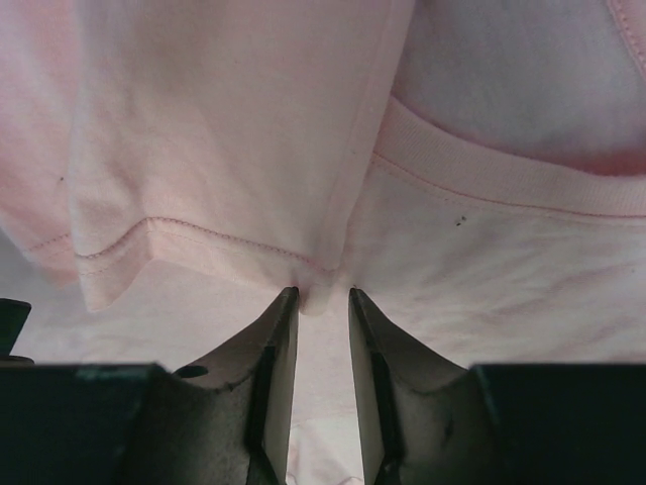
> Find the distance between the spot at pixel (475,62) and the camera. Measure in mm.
97 mm
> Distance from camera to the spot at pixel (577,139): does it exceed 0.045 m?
Yes
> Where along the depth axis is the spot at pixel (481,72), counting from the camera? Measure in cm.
9.8 cm
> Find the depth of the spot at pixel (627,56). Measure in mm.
90 mm
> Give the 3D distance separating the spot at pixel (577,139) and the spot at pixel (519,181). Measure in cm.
1.8 cm
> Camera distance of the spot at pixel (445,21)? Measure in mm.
93 mm
